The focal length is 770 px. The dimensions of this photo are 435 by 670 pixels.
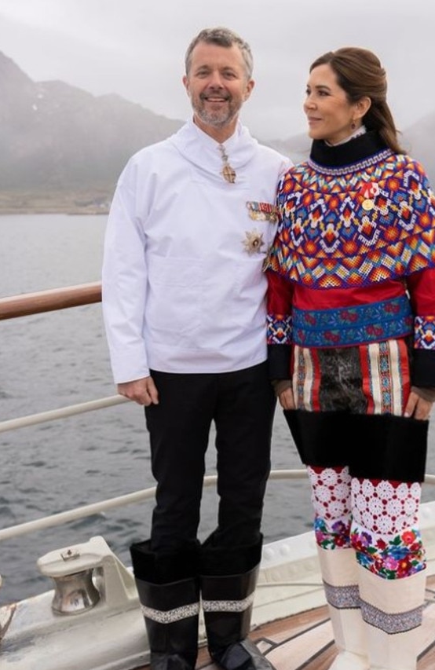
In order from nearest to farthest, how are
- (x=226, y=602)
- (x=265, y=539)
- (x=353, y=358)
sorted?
(x=353, y=358), (x=226, y=602), (x=265, y=539)

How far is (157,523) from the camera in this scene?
69.6 inches

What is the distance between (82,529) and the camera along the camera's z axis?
10671 millimetres

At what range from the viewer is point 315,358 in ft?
5.20

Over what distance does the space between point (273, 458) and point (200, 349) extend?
11.0 metres

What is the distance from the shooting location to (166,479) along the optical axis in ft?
5.68

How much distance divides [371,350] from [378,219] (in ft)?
0.85

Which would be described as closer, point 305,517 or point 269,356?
point 269,356

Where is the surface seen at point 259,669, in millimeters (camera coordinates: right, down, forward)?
(97, 774, 1768)

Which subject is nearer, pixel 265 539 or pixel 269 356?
pixel 269 356

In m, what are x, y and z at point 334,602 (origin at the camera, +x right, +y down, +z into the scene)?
(0.27, 0.60, 1.73)

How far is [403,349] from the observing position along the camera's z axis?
5.00ft

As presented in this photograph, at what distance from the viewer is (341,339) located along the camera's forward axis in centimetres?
154

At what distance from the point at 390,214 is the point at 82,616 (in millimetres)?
1292

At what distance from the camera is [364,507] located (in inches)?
63.0

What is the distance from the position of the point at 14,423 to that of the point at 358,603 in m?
0.90

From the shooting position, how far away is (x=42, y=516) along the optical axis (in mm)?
10872

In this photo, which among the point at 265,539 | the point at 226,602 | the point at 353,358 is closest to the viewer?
the point at 353,358

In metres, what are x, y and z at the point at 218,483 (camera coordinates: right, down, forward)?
(0.00, 0.35, 1.78)

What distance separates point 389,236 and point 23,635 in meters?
1.34

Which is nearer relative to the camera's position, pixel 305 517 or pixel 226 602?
pixel 226 602

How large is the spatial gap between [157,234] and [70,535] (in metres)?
9.59

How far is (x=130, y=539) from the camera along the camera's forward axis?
32.2 feet
